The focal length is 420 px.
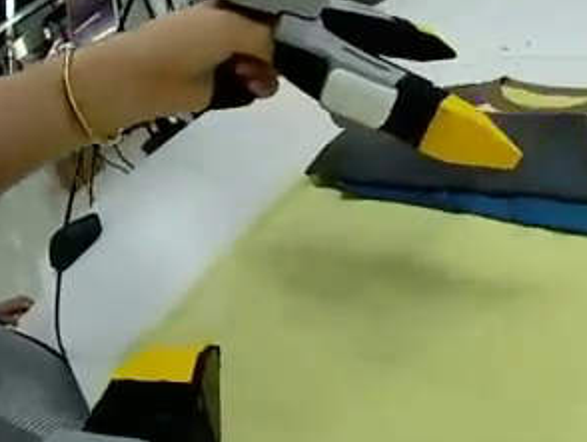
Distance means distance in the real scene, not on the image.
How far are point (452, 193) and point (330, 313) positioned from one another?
12.5cm

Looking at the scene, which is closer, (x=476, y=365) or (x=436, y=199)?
(x=476, y=365)

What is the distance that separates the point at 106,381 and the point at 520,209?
347mm

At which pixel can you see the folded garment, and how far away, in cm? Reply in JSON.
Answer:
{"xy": [542, 165], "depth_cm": 26.2}

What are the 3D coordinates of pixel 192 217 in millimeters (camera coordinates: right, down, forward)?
(-110, -2, 450)

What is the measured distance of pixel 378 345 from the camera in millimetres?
231

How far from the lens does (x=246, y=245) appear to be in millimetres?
364

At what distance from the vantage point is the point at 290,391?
0.23 metres

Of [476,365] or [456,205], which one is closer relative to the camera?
[476,365]

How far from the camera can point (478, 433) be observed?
16.5cm

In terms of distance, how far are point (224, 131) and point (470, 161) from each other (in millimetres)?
485

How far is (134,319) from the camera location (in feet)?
1.17

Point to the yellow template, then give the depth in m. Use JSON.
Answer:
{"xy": [472, 365], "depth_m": 0.192}

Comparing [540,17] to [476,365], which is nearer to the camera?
[476,365]

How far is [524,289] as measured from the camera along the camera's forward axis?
0.682 feet

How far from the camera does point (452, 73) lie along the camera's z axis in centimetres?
45.9

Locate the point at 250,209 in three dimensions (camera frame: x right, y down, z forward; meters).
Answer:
(-0.042, -0.011, 0.409)

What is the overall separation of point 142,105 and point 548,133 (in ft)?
0.96

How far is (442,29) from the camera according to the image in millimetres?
613
